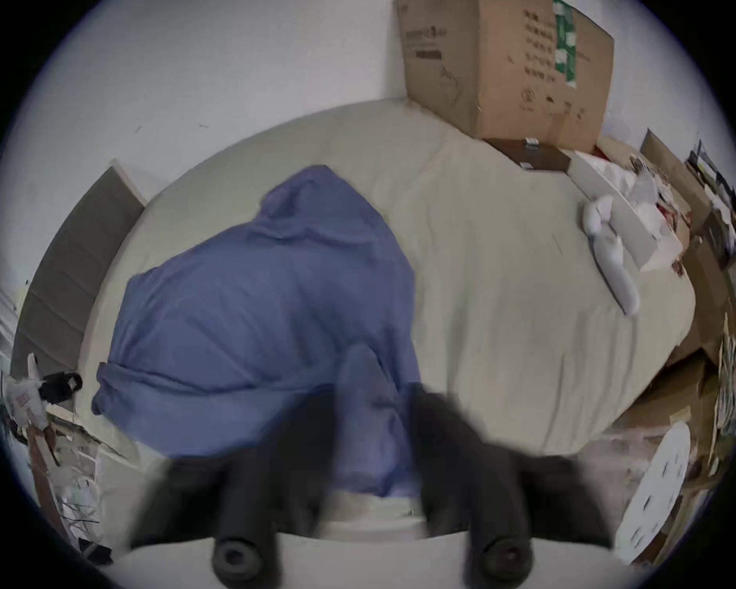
Query: hey which is further back, the surface at (546, 292) or the surface at (224, 185)
Result: the surface at (224, 185)
Query: between the surface at (540, 284) and the surface at (293, 106) which is further from camera
Result: the surface at (293, 106)
Query: How much distance separates the camera from the surface at (463, 151)?
Result: 15.2 in
Query: Measure the surface at (405, 223) to the surface at (546, 292), straight line.
Result: 8.0 in
Query: How far would I have to move to get from the surface at (224, 185) to the surface at (463, 230) in a straight line?
Result: 23.8 in
